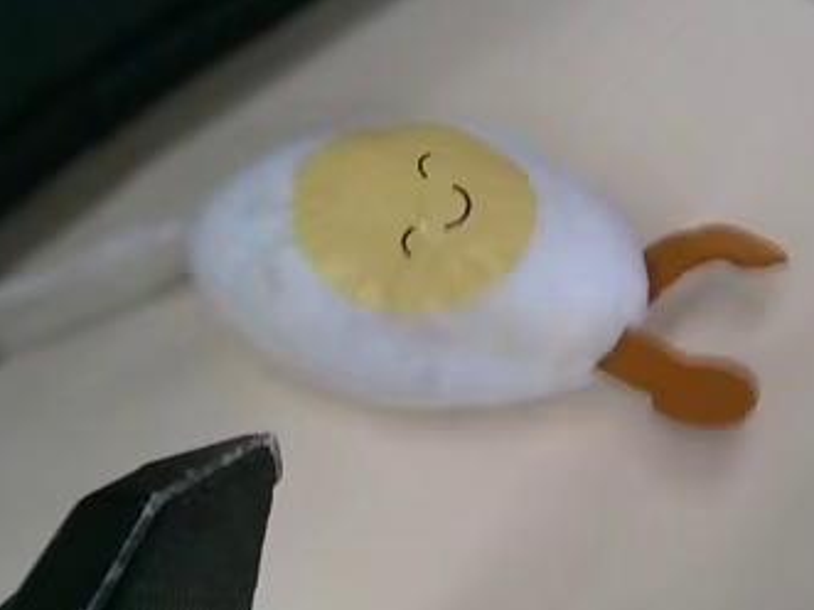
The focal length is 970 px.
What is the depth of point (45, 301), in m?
0.181
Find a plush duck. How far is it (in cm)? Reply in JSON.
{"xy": [416, 266], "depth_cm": 17.4}
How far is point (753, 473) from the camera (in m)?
0.184
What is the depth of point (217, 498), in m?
0.085
